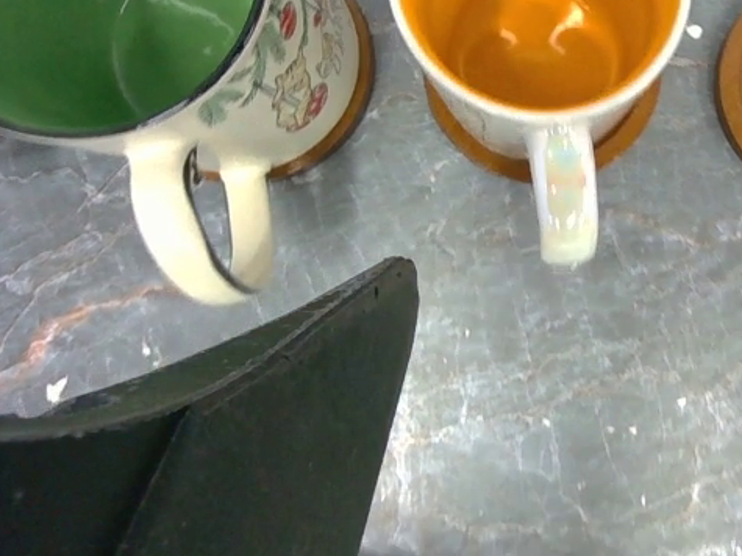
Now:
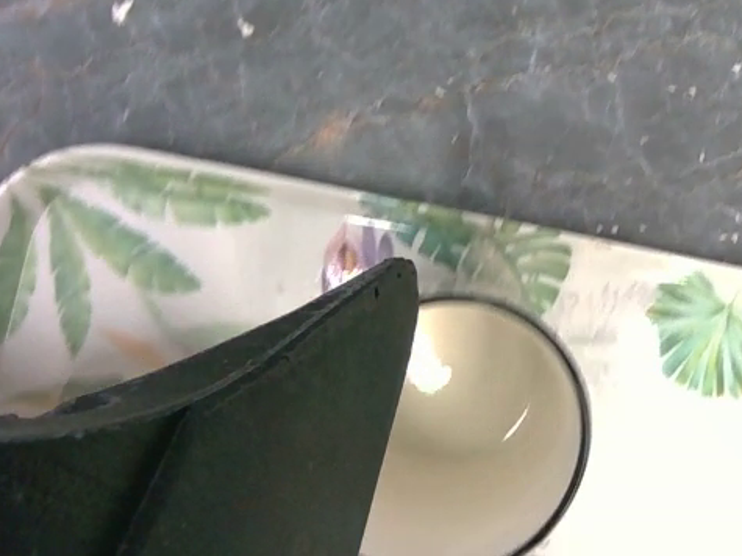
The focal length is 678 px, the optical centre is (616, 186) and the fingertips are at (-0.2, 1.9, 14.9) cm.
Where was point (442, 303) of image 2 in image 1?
out of view
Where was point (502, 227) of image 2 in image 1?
out of view
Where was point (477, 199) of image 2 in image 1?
out of view
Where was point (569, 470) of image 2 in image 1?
out of view
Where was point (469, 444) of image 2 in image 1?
out of view
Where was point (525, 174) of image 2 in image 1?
[455, 529]
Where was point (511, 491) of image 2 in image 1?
out of view
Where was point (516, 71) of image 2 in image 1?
[446, 423]
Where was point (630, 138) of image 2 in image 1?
[566, 485]
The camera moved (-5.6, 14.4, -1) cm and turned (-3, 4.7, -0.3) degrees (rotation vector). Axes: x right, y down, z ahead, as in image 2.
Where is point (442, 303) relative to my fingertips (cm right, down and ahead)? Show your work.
Same point in image 1: out of view, so can't triangulate
Depth by eye ≈ 20.8 cm
Right of the camera = (x − centre x) × depth ÷ focal length = (442 − 616) × 20.8 ÷ 678 = -5.3 cm
Down from the camera = (y − centre y) × depth ÷ focal length = (303 − 186) × 20.8 ÷ 678 = 3.6 cm
Offset = (right, down, depth) − fingertips = (-5.3, 3.6, 20.8) − (-0.2, 1.9, 14.9) = (-5.1, 1.7, 5.9) cm
Would closing now pinch that exact spot? no
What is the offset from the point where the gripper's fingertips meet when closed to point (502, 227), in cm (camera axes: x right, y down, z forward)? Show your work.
Same point in image 1: out of view, so can't triangulate
Depth by eye ≈ 30.1 cm
Right of the camera = (x − centre x) × depth ÷ focal length = (502 − 616) × 30.1 ÷ 678 = -5.1 cm
Down from the camera = (y − centre y) × depth ÷ focal length = (227 − 186) × 30.1 ÷ 678 = 1.8 cm
Offset = (right, down, depth) − fingertips = (-5.1, 1.8, 30.1) − (-0.2, 1.9, 14.9) = (-4.9, -0.1, 15.2) cm
Would closing now pinch that exact spot? no
